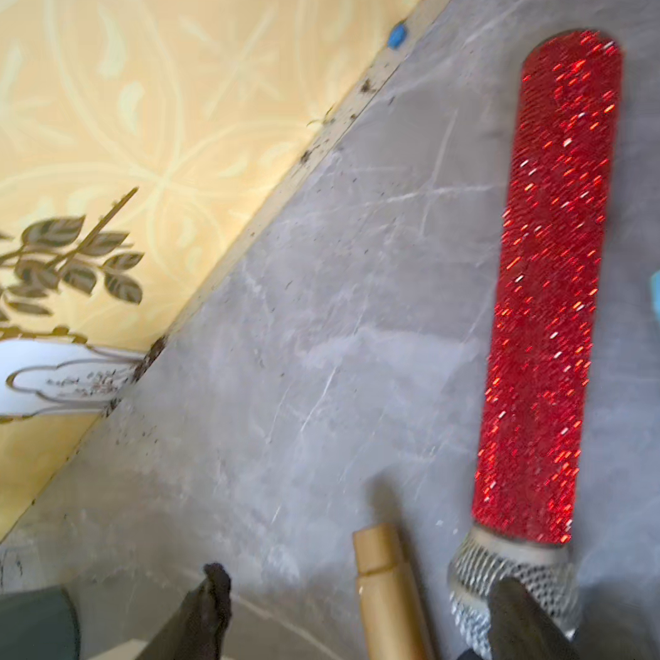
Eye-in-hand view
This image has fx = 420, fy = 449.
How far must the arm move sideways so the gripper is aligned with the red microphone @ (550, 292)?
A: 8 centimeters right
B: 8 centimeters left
A
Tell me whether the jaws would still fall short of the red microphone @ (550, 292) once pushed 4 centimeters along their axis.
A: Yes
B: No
A
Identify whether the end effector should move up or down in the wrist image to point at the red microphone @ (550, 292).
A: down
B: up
B
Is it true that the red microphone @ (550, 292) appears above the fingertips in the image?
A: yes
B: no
A
